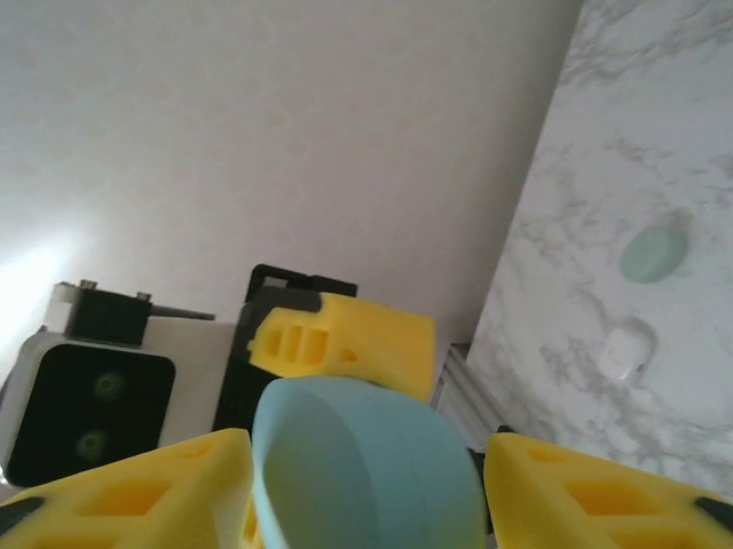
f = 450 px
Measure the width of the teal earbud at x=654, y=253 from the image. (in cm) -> 4.7 cm.
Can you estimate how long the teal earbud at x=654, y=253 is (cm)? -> 6.6 cm.
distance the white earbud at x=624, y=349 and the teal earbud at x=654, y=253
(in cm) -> 10.0 cm.
